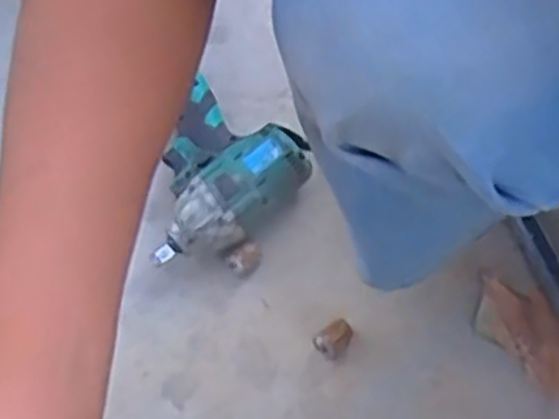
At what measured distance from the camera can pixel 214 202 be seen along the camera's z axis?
0.627 metres

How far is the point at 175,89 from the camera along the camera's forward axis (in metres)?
0.339

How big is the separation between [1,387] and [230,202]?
0.352 meters

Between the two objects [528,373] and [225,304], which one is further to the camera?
[225,304]

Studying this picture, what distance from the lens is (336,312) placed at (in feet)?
2.087

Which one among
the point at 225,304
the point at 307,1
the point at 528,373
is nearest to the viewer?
the point at 307,1

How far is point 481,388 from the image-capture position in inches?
23.36

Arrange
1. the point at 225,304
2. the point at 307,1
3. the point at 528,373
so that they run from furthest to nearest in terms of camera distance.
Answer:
the point at 225,304 > the point at 528,373 > the point at 307,1

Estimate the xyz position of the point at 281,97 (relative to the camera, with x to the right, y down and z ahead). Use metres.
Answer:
(0.002, -0.103, 0.716)

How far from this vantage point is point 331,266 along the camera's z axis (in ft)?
2.123

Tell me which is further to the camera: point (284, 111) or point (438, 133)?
point (284, 111)

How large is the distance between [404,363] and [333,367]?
5.6 cm

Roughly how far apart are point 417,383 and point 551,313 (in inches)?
4.67

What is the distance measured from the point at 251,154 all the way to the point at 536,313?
0.258m

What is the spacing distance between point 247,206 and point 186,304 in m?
0.099

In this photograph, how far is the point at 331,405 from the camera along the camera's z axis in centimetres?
61.0

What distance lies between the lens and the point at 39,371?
0.932 feet

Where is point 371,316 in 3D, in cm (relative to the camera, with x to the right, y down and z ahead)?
(7.5, 8.7, 63.4)

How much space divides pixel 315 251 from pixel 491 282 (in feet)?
0.480

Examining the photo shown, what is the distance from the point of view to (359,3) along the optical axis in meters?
0.262

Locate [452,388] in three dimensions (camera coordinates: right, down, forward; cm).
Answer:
(13.3, 13.7, 59.8)

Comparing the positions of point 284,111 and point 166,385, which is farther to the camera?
point 284,111

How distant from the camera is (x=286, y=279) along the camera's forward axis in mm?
647
